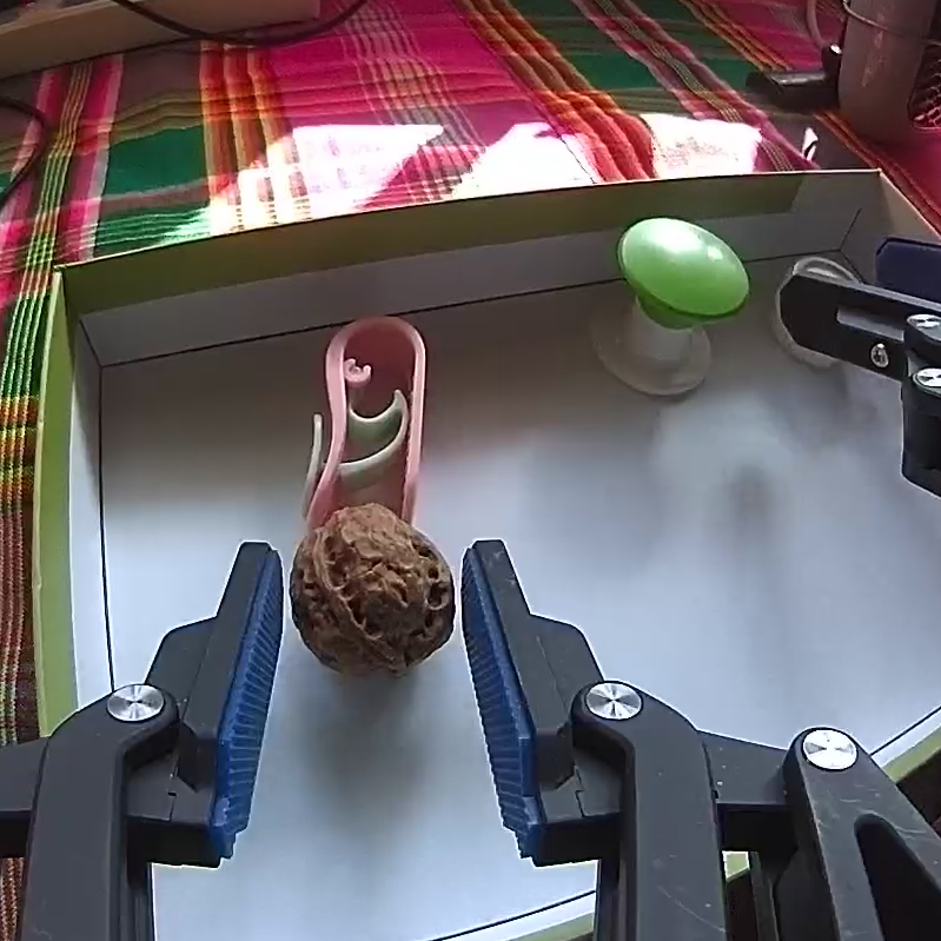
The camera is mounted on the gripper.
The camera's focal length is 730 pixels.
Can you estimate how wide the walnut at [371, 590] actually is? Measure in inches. Somewhere near 1.1in.
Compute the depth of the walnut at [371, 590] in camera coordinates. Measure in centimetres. Around 11.5cm.
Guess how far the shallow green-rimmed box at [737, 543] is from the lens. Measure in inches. 5.8in from the camera.
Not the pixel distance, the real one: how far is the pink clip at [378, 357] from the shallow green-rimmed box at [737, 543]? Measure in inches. About 3.6in.
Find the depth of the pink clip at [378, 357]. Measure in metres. Depth: 0.159m.
